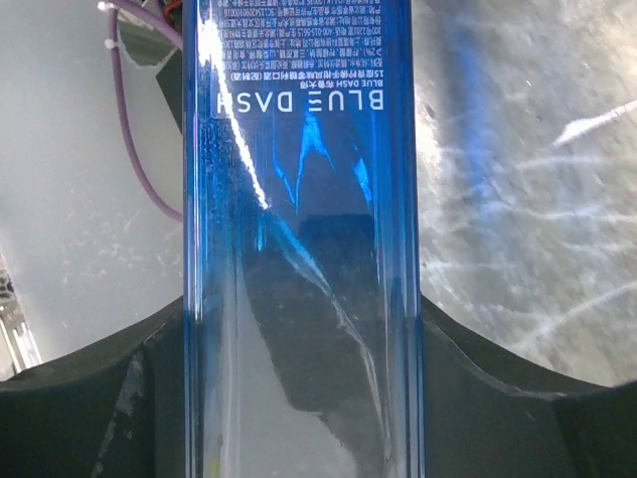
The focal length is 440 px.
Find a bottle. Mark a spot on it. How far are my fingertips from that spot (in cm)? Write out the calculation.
Where the fingertips would meet: pixel (307, 294), depth ≈ 14.9 cm
Bottle: pixel (303, 294), depth ≈ 10.6 cm
Forward = object depth - fingertip depth = 10.6 - 14.9 = -4.3 cm
Right of the fingertips ≈ 0.1 cm
Down from the fingertips ≈ -0.5 cm
Straight-line distance = √(forward² + right² + down²) = √((-4.3)² + 0.1² + (-0.5)²) = 4.3 cm
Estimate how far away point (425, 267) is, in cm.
26.9
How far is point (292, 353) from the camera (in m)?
0.10
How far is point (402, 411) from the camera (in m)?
0.10
